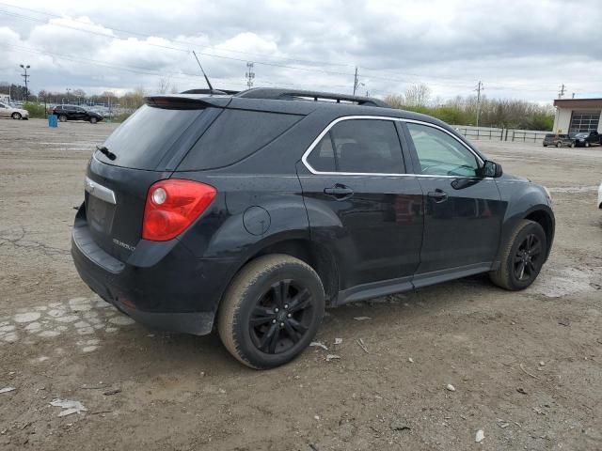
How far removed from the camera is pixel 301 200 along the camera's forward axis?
3342 mm

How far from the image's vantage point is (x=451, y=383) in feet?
10.9

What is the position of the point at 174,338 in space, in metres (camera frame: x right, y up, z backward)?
(-0.92, -0.83, -3.80)

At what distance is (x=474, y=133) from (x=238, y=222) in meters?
67.3

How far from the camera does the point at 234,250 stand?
307 centimetres

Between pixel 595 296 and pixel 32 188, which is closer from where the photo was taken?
pixel 595 296

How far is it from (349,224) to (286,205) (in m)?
0.54

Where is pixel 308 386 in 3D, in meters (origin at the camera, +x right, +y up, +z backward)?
(0.05, -1.00, -3.24)

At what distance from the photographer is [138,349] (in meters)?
3.59

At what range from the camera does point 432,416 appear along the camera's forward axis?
2971mm

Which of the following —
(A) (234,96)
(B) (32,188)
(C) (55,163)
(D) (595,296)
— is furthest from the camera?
(C) (55,163)

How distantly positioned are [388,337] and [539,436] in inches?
52.4

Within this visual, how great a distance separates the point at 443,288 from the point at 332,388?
236 cm

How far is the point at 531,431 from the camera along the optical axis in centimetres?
287

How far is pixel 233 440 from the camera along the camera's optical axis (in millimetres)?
2703

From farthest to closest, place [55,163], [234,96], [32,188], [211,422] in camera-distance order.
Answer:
[55,163], [32,188], [234,96], [211,422]

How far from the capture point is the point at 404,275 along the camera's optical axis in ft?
13.4

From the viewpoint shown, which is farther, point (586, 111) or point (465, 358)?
point (586, 111)

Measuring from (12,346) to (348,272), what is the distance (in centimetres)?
235

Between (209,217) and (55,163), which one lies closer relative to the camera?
(209,217)

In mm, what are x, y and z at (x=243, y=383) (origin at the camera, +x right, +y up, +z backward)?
(-360, -987, -3240)

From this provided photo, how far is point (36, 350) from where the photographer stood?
3.49m

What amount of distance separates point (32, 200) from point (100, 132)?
935 inches
